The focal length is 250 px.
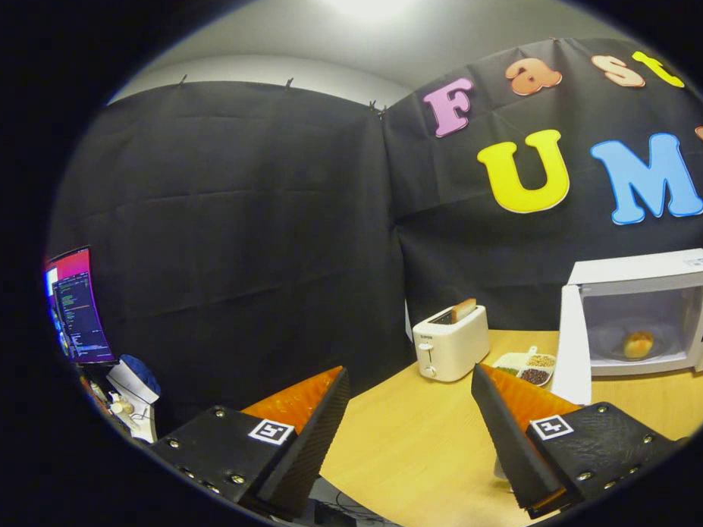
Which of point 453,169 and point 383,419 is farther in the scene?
point 453,169

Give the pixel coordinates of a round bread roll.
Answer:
(638, 343)

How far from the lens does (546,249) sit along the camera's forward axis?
0.583 meters

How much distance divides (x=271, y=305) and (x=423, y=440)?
591 millimetres

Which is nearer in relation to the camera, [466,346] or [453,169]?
[466,346]

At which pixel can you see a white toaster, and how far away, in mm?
(451, 342), 461 mm

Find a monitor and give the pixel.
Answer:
(76, 307)

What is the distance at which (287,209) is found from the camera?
0.792 meters

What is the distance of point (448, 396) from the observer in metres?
0.428

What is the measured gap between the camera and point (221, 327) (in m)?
0.643

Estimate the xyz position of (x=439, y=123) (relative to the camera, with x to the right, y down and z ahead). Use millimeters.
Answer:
(327, -686, 845)

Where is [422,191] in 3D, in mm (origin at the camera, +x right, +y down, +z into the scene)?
(278, -342, 945)

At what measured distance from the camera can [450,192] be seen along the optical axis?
843mm

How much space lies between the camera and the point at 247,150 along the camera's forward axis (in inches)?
28.46

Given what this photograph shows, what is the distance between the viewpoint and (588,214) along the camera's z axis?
45.3 cm

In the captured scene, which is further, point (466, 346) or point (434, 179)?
point (434, 179)

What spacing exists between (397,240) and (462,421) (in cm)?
81.5

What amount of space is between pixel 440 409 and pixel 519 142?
0.917 meters

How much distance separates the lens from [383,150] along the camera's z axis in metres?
1.034

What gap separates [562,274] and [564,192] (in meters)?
0.294

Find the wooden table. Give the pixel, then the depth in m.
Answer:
(418,437), 0.327 m
